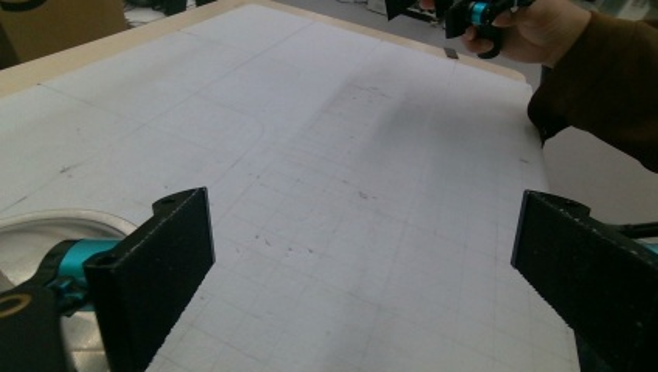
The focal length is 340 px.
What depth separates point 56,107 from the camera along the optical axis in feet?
1.03

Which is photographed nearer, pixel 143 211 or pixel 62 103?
pixel 143 211

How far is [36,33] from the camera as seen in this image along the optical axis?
115.9cm

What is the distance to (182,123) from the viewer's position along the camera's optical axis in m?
0.33

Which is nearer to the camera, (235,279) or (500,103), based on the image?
(235,279)

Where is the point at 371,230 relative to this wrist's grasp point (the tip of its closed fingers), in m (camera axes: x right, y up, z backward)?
(0.023, -0.027, -0.147)

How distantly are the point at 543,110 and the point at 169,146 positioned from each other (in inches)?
16.55

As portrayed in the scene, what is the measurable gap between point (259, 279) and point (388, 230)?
0.10 m

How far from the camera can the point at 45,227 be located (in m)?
0.22

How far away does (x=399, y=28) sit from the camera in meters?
2.71

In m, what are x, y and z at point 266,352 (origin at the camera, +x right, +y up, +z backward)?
(-0.035, -0.092, -0.186)

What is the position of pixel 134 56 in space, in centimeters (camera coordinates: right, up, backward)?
(-23.8, 15.8, -40.7)

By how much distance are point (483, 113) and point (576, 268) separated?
16.33 inches

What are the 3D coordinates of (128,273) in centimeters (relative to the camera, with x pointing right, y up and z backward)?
(-3.6, -1.6, -6.1)

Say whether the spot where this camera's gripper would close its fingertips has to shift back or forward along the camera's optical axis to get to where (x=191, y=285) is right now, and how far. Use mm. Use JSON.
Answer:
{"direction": "back", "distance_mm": 30}

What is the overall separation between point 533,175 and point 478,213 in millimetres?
102

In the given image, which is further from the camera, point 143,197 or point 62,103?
point 62,103

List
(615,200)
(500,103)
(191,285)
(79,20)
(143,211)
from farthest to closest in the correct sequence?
(615,200) → (79,20) → (500,103) → (143,211) → (191,285)

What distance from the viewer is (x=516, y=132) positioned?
1.343ft

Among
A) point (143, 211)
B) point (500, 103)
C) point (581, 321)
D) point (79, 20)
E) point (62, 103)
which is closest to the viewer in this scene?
point (581, 321)

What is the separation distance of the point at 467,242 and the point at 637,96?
10.16 inches

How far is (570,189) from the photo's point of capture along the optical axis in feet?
4.49

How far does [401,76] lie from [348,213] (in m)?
0.29

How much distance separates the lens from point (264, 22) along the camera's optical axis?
0.56 meters

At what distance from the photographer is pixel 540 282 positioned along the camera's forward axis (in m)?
0.07

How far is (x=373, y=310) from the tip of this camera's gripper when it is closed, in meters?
0.12

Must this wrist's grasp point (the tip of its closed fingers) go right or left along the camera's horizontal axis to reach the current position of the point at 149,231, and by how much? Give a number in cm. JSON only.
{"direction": "left", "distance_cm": 4.6}
